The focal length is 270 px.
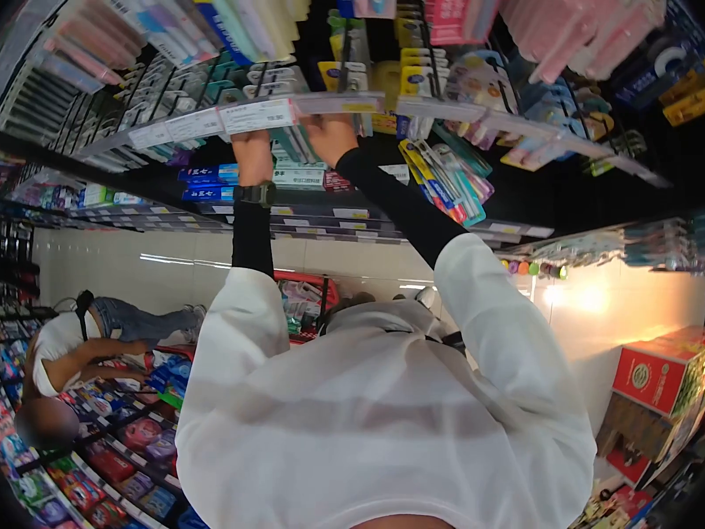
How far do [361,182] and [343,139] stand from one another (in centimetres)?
42.7

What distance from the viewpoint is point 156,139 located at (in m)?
0.307

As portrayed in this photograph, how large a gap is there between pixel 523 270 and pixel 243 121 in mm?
1468

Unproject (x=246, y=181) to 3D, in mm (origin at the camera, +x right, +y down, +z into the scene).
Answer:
(-156, -121, 364)

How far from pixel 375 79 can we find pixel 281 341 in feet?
1.821

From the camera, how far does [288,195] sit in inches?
29.17

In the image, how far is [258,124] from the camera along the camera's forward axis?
28.8 cm

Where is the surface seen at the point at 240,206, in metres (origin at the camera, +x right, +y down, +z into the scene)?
(-0.167, -0.085, 0.374)

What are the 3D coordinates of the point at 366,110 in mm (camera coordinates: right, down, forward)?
(17, -182, 285)

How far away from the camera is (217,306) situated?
38.6 cm

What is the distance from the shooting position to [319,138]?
0.343 m

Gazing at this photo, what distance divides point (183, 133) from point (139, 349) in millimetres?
1081

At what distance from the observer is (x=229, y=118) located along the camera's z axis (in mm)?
279

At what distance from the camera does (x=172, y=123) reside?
0.935ft

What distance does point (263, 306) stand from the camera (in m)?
0.386

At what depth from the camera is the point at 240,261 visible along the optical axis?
1.317 feet

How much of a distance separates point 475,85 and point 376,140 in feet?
1.313
